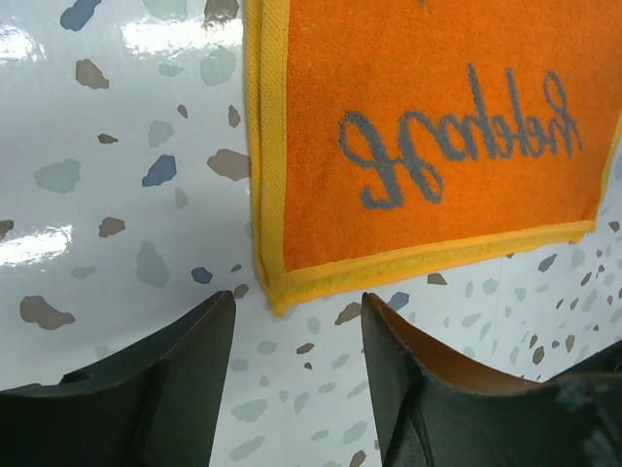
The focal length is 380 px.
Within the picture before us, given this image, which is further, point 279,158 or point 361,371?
point 361,371

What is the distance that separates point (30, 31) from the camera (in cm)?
12.1

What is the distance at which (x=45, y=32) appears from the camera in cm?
12.3

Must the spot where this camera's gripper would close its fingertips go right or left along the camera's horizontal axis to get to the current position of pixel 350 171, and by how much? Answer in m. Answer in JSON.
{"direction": "right", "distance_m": 0.024}

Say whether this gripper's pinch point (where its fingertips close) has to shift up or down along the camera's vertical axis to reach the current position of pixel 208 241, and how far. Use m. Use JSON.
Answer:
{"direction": "up", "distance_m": 0.022}

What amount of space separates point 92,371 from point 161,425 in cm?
1.8

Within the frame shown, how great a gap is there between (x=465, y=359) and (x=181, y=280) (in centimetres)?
12.6

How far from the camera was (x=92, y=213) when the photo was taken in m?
0.145

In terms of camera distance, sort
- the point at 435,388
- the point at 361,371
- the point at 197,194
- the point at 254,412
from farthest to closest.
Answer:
the point at 361,371 > the point at 254,412 > the point at 197,194 > the point at 435,388

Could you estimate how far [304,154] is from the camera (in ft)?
0.547

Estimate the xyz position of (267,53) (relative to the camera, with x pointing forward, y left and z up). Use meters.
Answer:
(0.146, 0.019, 0.071)

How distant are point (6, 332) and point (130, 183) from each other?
0.245ft

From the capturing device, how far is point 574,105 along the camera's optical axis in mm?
230

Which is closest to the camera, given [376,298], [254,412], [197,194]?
[376,298]

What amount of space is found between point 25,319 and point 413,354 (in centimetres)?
14.9

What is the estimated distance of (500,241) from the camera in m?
0.240

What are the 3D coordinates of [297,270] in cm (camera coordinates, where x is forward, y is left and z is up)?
(18.2, 0.9, -1.6)

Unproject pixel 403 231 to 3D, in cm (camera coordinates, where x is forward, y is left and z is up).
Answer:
(20.3, -4.6, 0.3)

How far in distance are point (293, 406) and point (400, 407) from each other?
0.517ft

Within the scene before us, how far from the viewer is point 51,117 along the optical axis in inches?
5.13

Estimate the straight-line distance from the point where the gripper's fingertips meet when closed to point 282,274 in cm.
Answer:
3.3

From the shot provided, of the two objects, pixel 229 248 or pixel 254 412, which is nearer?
pixel 229 248

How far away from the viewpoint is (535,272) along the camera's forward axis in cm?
27.7

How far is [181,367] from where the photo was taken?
3.30 inches

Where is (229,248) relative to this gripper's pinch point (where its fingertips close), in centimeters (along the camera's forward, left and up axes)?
(2.5, 3.2, 1.9)

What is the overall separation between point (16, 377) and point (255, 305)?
100mm

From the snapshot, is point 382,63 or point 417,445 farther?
point 382,63
